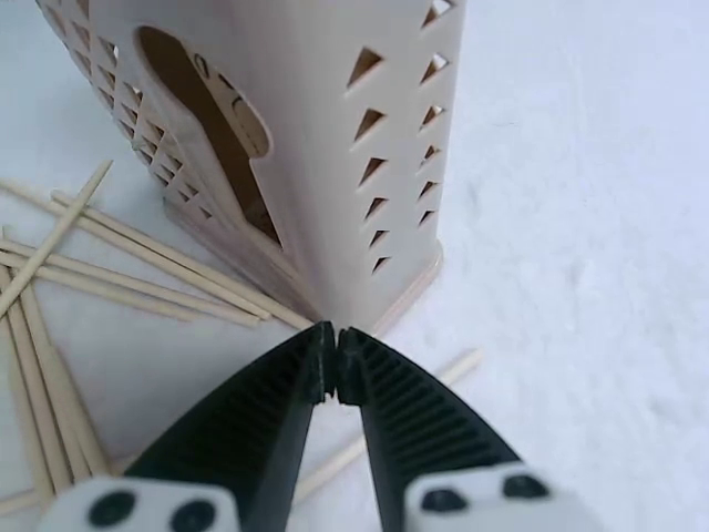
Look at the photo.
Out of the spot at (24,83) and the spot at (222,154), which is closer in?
The spot at (222,154).
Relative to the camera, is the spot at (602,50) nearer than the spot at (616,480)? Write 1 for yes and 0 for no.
0
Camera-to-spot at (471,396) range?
About 0.201 meters.
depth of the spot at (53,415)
About 0.211 meters.
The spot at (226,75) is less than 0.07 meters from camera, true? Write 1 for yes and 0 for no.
0
